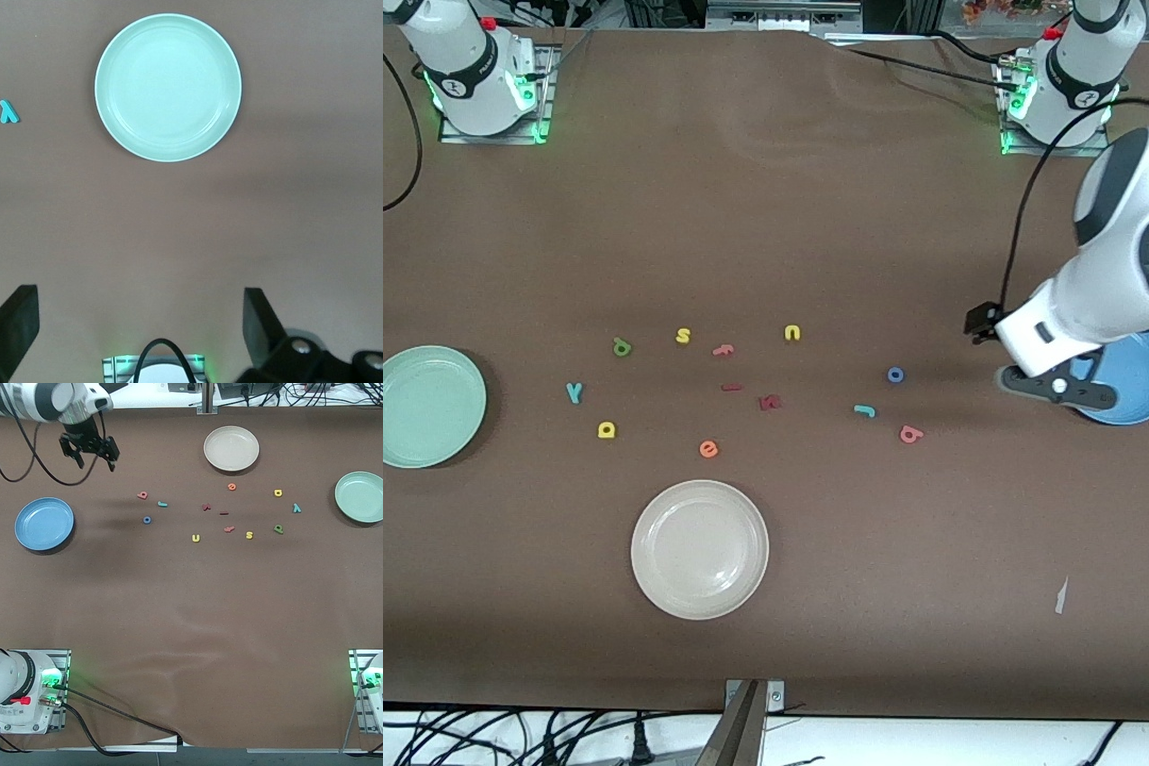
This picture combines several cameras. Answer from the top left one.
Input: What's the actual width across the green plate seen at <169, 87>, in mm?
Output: The green plate seen at <169, 87>: about 199 millimeters.
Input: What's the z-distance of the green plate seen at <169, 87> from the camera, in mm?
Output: I'd say 490 millimeters.
